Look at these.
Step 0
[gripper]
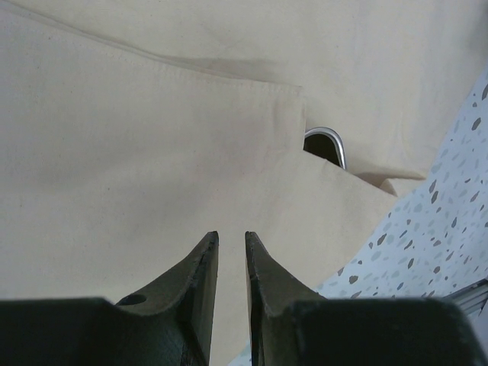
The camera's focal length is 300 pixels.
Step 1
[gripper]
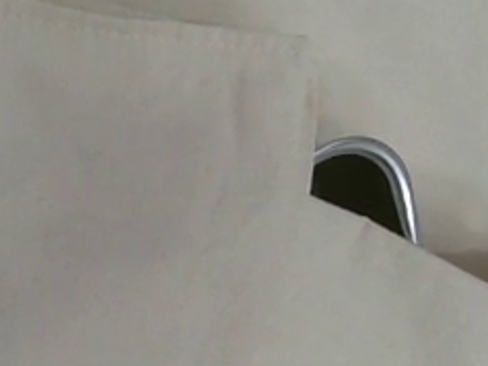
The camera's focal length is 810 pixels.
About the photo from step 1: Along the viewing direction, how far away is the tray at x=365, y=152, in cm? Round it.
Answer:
24 cm
